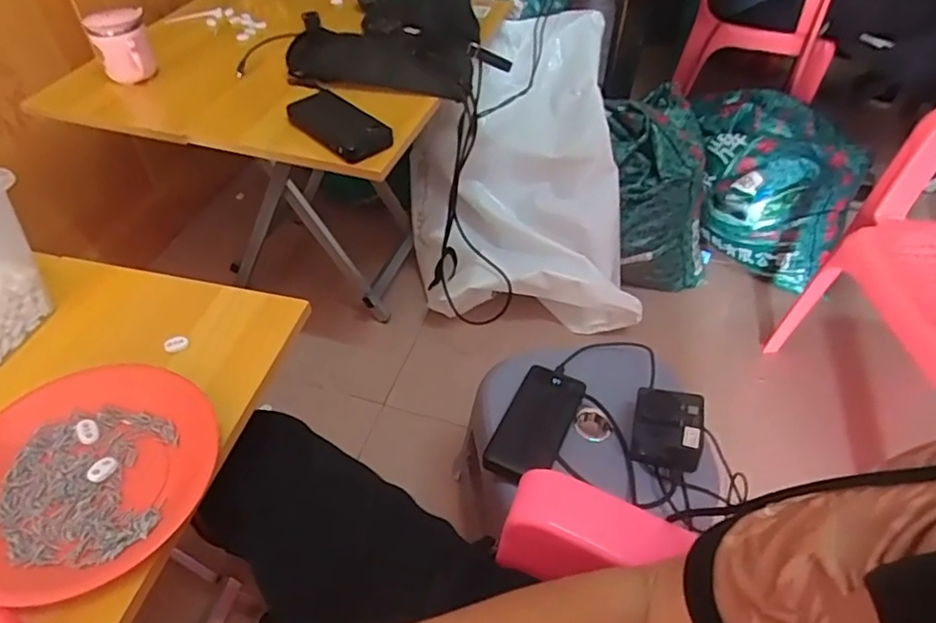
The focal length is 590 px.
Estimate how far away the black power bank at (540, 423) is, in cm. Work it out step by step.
Edges: (564, 374), (510, 481)
Real size ≈ 14.6 cm
Apparent size = √((564 - 510)² + (481 - 374)²) = 120 px
Depth = focal length × real size / apparent size = 590 × 14.6 / 120 = 71.8 cm
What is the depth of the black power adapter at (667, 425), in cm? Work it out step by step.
Edges: (669, 390), (669, 470)
Real size ≈ 9.3 cm
Apparent size = 470 - 390 = 80 px
Depth = focal length × real size / apparent size = 590 × 9.3 / 80 = 68.6 cm
